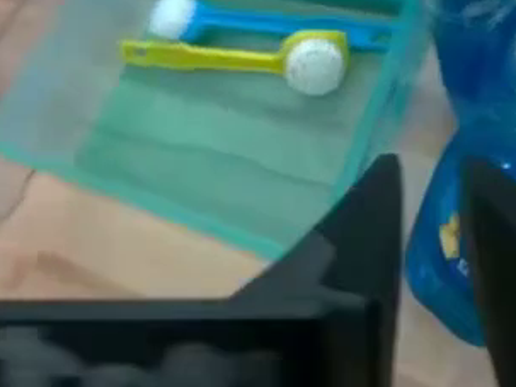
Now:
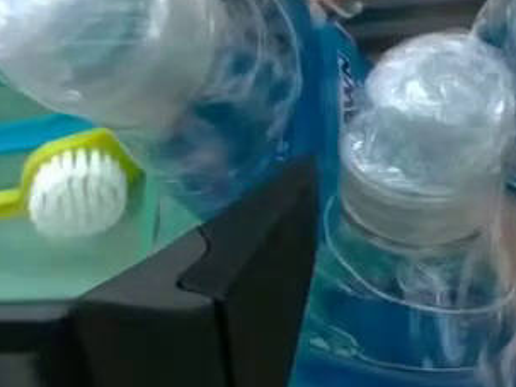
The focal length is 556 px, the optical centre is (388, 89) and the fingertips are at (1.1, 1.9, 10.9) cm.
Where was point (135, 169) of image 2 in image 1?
[348, 65]
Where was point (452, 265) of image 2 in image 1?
out of view
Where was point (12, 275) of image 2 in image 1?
[248, 112]
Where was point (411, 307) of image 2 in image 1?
out of view
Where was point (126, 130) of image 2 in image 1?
out of view
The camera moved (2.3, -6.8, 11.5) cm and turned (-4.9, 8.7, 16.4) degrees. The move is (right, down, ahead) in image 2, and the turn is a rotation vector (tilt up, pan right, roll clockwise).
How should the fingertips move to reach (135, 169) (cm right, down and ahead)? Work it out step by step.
In image 1: (348, 65)
Lens distortion: small
With the camera's turn undone = (348, 65) rotated by (4.9, -8.7, -16.4) degrees = (250, 41)
Shift in y = 41 - 169 = -128 px
Pixels from centre = 41 - 89 = -48 px
Depth = (focal length * move down - pixels from centre * move ahead) / shift = (556 * (-6.8) - (-48) * 11.5) / (-128) = (-3780.8 - (-552)) / (-128) = -3228.8 / (-128) = 25.2 cm
Right of the camera ≈ -11.6 cm
Down from the camera ≈ 3.7 cm
From the fingertips = (right, down, depth) - fingertips = (-11.6, 3.7, 25.2) - (1.1, 1.9, 10.9) = (-12.7, 1.8, 14.3) cm
Would closing now pinch that exact spot? no
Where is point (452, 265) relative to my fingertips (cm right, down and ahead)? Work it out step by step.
In image 1: out of view, so can't triangulate
Depth by eye ≈ 10.5 cm
Right of the camera = (x - centre x) * depth / focal length = (452 - 388) * 10.5 / 556 = 1.2 cm
Down from the camera = (y - centre y) * depth / focal length = (265 - 89) * 10.5 / 556 = 3.3 cm
From the fingertips = (right, down, depth) - fingertips = (1.2, 3.3, 10.5) - (1.1, 1.9, 10.9) = (0.1, 1.4, -0.4) cm
Would closing now pinch that exact spot? maybe
